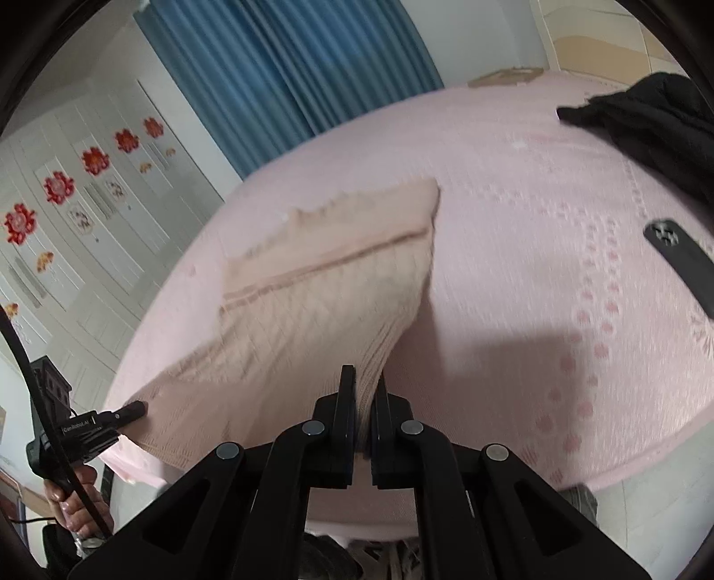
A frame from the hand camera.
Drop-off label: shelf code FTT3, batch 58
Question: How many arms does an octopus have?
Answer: An octopus has eight arms.

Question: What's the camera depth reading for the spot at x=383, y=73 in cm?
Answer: 151.8 cm

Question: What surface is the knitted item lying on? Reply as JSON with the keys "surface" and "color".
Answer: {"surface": "bed", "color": "pink"}

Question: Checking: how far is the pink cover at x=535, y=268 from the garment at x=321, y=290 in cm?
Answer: 25.9 cm

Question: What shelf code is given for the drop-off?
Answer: The shelf code given is FTT3.

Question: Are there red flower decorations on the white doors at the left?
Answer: Yes, there are several red flower decorations on the white doors.

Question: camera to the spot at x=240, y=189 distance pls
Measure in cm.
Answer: 131.8 cm

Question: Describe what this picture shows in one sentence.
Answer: A black gripper holds the edge of a partly folded, peach-colored knitted item on a pink-covered bed, while a hand works a second gripper on the left.

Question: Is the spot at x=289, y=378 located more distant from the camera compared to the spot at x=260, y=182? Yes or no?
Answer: no

